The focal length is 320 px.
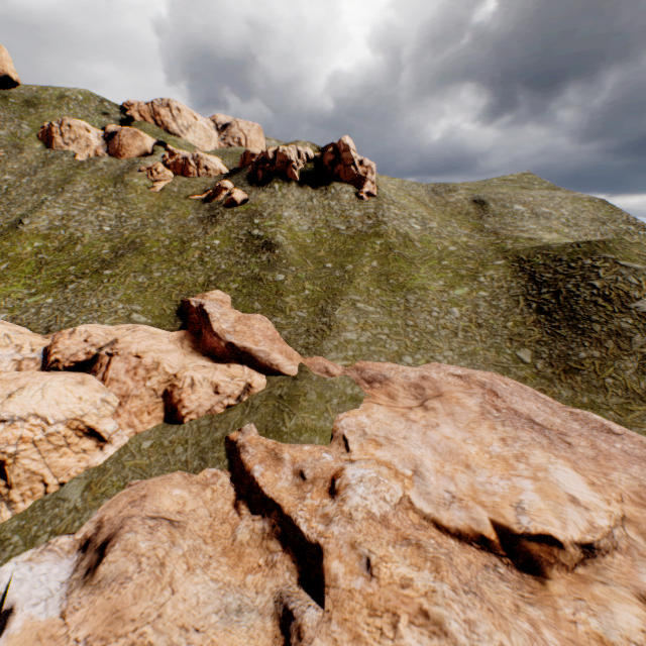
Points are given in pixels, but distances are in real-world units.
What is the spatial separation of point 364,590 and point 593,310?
30.3 m

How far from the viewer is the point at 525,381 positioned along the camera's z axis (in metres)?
26.5

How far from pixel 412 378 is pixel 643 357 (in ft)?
60.7

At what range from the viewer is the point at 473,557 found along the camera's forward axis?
14797mm

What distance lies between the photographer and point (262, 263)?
139 feet

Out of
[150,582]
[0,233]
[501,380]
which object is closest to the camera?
[150,582]

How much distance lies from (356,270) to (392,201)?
2319 centimetres

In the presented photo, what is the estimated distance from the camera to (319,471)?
18.5m

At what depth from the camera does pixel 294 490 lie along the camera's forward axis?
1780 centimetres

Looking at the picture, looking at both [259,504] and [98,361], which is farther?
[98,361]

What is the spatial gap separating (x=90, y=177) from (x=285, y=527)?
7513 centimetres

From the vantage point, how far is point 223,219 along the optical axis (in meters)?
52.0

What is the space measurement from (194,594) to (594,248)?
142 feet

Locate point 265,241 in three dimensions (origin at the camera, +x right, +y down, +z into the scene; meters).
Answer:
(-8.07, -11.50, 45.72)

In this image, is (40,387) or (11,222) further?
(11,222)

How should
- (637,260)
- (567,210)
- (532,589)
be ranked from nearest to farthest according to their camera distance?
(532,589) → (637,260) → (567,210)

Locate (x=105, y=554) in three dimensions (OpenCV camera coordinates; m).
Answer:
(-9.38, 9.99, 13.93)

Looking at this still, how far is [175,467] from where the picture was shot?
22.2 meters

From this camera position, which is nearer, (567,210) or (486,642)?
(486,642)

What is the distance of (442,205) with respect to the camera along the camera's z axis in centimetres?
6431

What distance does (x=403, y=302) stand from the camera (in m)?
34.8

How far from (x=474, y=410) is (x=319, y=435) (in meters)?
11.0

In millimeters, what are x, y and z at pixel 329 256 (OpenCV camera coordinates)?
(875, -8814, 43062)
